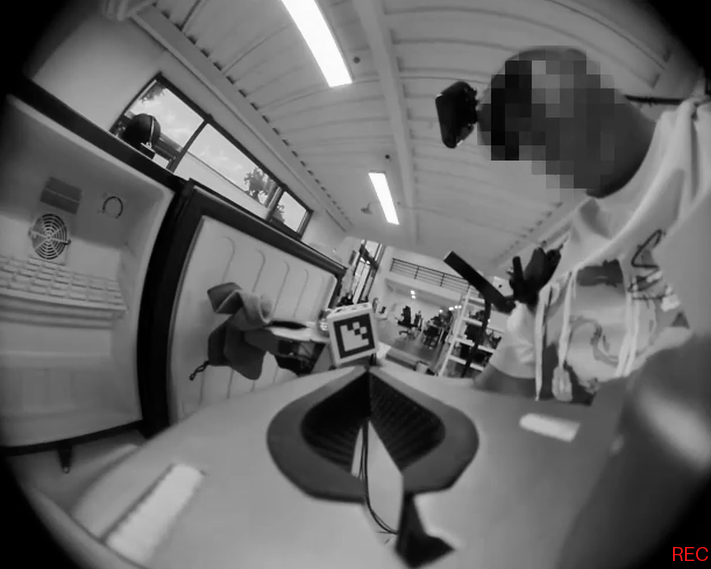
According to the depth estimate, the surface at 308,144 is 199.7 cm from the camera.
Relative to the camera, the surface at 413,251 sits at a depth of 383.8 cm.
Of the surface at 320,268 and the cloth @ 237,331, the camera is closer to the cloth @ 237,331.
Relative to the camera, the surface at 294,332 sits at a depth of 23.7 cm.
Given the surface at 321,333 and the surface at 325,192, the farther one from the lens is the surface at 325,192.
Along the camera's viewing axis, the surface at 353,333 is 22.5 cm out.
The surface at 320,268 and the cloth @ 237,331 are 23.0 cm apart.
